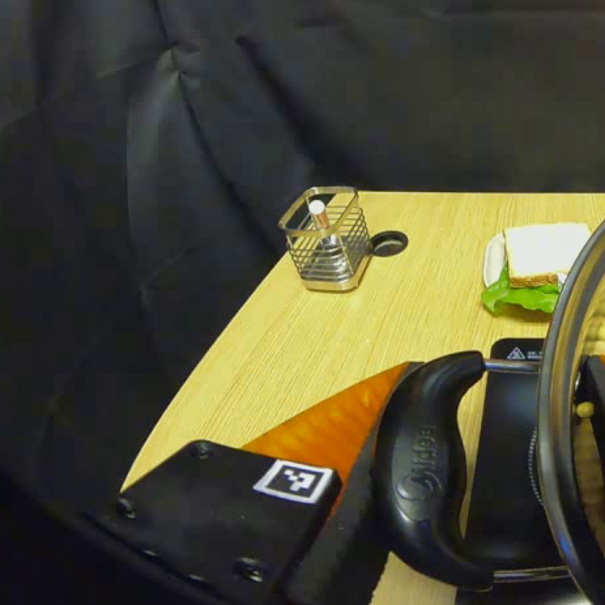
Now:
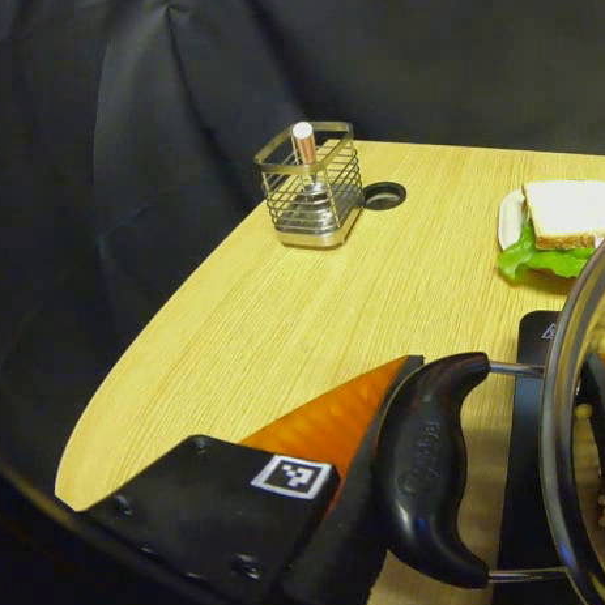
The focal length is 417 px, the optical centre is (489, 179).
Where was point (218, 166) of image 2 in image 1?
[242, 217]
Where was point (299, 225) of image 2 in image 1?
[320, 272]
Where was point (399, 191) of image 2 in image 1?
[401, 238]
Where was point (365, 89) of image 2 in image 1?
[368, 143]
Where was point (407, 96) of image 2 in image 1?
[404, 146]
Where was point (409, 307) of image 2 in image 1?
[412, 337]
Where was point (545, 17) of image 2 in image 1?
[520, 71]
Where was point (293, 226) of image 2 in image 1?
[314, 274]
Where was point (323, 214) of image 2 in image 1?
[339, 262]
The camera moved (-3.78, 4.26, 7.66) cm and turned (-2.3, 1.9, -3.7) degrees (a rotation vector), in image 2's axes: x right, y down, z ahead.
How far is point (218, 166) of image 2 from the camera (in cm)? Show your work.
Match in image 1: (242, 217)
Lens distortion: too large to triangulate
Depth by eye ≈ 61.5 cm
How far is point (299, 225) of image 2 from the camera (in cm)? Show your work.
Match in image 1: (320, 272)
Lens distortion: too large to triangulate
Depth by eye ≈ 37.6 cm
